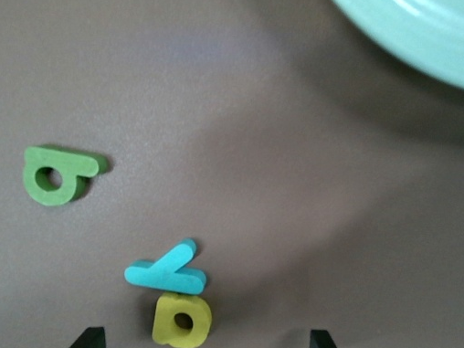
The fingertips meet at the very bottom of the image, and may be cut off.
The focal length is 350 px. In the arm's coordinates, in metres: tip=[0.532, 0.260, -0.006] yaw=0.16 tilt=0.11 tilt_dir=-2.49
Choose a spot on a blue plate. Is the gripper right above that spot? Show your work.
Blue plate: pixel (460, 35)
Spot straight below the gripper: (211, 336)
Error right in the image ≈ 0.094 m
Error up in the image ≈ 0.126 m
Image right, in the arm's axes = (cos(yaw), sin(yaw)) = (cos(0.16), sin(0.16)) = (0.987, 0.159)
Image up, in the arm's axes = (-sin(yaw), cos(yaw)) = (-0.159, 0.987)
Move = error right * image right + error up * image up = 0.094 * (0.987, 0.159) + 0.126 * (-0.159, 0.987) = (0.073, 0.139) m
New position = tip + move = (0.532, 0.260) + (0.073, 0.139) = (0.605, 0.399) m
Length of the move = sqrt(0.073^2 + 0.139^2) = 0.157 m
Lined up (within 0.02 m)? 0.157 >= 0.02, so no
